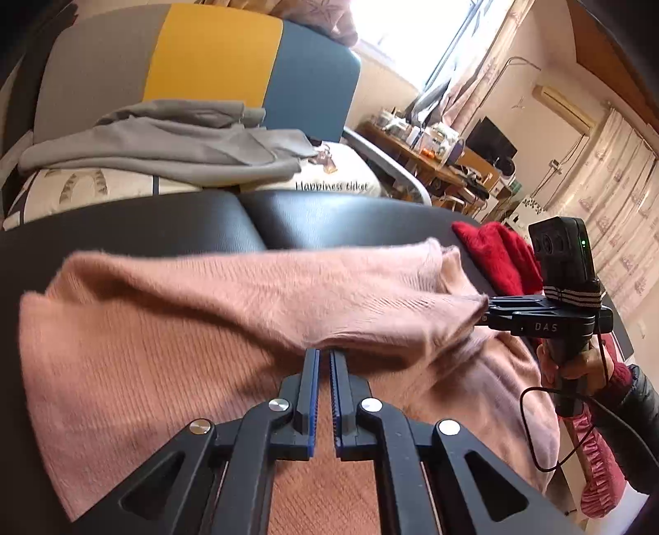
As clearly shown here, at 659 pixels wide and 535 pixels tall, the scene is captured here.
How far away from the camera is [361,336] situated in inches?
5.30

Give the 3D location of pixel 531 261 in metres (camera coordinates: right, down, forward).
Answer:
(0.476, -0.052, 0.434)

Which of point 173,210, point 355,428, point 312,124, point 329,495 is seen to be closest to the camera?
point 355,428

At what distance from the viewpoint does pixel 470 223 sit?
0.67 metres

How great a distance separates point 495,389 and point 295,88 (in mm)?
927

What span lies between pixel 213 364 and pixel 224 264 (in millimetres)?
65

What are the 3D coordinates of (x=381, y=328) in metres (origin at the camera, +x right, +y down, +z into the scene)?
(0.032, 0.025, 0.140)

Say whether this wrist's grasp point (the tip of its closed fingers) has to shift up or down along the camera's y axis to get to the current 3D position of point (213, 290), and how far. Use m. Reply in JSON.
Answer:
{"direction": "up", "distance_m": 0.031}

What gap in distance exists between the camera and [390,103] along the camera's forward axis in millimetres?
1157

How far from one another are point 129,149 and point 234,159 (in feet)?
0.82

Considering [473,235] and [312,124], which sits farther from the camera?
[312,124]

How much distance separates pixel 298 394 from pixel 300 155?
2.128 feet

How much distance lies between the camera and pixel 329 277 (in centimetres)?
17.7

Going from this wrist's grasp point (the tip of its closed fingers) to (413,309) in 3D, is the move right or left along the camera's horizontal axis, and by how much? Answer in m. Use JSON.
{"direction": "right", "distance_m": 0.060}

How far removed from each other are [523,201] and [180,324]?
326.2cm

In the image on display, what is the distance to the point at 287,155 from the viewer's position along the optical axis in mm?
574

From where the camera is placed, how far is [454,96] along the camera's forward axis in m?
1.11

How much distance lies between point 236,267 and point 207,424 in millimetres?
109

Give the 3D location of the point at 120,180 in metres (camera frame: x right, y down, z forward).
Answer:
(-0.401, -0.203, 0.339)

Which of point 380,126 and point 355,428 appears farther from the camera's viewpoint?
point 380,126

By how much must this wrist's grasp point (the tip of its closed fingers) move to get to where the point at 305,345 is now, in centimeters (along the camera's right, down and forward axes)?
(-1.0, -0.1, 0.5)

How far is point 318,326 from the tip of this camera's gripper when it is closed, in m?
0.02

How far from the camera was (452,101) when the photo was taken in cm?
114.4

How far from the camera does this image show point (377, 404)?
0.250ft

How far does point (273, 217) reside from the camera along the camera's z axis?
28.2 centimetres

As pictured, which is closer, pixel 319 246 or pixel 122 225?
pixel 122 225

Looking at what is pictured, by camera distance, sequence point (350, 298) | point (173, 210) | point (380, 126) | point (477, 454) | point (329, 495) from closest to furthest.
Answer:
point (477, 454)
point (329, 495)
point (350, 298)
point (173, 210)
point (380, 126)
